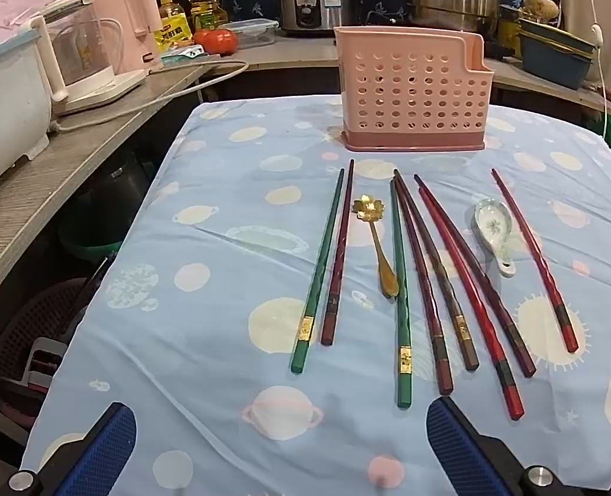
Query: Estimate depth: the pink kettle near x=88, y=60. Use millimetres.
Result: 502 millimeters.
Query: Estimate depth: the gold spoon near x=378, y=249. Use millimetres.
Result: 292 millimeters.
Query: Estimate depth: the pink perforated utensil holder near x=414, y=90. Use millimetres.
Result: 379 millimeters.
Query: Estimate depth: the white ceramic spoon near x=493, y=234. Use millimetres.
Result: 296 millimeters.
Query: Estimate depth: the spot at x=118, y=458. Use millimetres.
Result: 85 millimeters.
